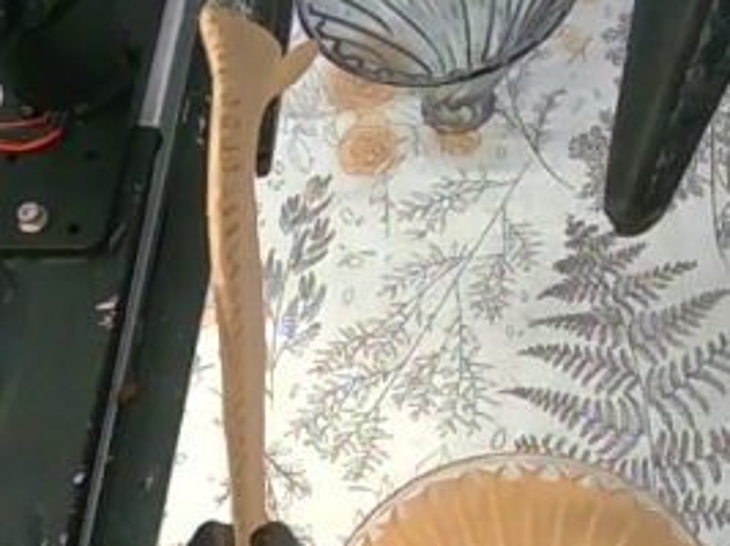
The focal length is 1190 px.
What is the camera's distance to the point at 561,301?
48.1 centimetres

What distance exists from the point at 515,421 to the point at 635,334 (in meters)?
0.058

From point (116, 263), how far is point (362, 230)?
110mm

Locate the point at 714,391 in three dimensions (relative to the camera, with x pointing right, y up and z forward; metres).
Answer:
(0.129, -0.045, 0.451)

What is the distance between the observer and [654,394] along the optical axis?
455 mm

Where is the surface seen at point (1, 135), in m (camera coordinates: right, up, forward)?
(-0.173, 0.065, 0.557)

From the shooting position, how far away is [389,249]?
505mm

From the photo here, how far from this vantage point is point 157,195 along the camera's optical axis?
544mm

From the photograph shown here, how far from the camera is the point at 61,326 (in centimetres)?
51.0

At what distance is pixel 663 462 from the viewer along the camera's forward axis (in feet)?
1.445

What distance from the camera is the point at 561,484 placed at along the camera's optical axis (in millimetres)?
310

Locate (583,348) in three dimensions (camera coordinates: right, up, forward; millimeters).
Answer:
(84, -30, 469)

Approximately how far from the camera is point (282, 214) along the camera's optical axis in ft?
1.714

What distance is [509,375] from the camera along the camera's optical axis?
467 mm
